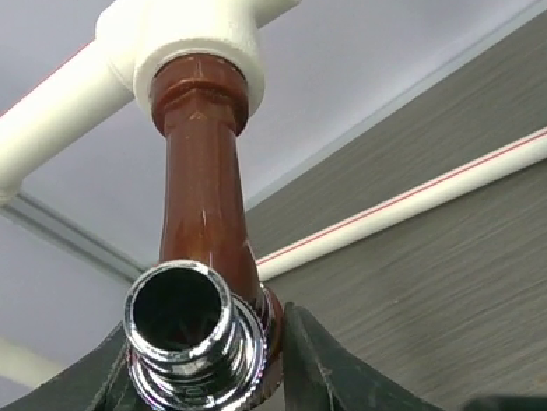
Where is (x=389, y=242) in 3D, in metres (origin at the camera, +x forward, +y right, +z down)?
(0.564, 0.117, 0.038)

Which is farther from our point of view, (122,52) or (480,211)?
(480,211)

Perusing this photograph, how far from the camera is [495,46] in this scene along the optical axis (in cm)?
62.3

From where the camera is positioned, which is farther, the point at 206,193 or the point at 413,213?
the point at 413,213

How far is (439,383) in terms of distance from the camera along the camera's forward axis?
0.456 m

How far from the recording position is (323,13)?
1.970 feet

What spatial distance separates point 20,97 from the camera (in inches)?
22.95

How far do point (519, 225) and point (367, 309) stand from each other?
0.155 metres

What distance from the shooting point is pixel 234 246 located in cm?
11.6

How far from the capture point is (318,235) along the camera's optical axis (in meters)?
0.605

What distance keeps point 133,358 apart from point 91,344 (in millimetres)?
608

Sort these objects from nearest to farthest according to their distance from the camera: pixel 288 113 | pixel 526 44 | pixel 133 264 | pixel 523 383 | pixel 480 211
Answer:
pixel 523 383
pixel 480 211
pixel 526 44
pixel 288 113
pixel 133 264

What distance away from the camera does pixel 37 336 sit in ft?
1.916

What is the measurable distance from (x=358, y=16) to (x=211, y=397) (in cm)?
57.8

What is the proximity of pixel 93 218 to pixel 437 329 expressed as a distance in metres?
0.454

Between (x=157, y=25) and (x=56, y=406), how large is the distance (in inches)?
4.38

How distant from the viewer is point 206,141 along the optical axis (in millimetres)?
132

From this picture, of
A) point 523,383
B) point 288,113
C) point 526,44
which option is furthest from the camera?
point 288,113

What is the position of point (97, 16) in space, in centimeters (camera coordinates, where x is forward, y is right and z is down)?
(54.6, -17.5, -18.7)

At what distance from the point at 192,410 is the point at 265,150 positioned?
623mm

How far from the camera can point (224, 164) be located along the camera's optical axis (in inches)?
5.12

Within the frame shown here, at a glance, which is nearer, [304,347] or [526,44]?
[304,347]

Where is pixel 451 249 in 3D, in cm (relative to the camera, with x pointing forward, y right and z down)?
(52.0, 16.4, 4.2)
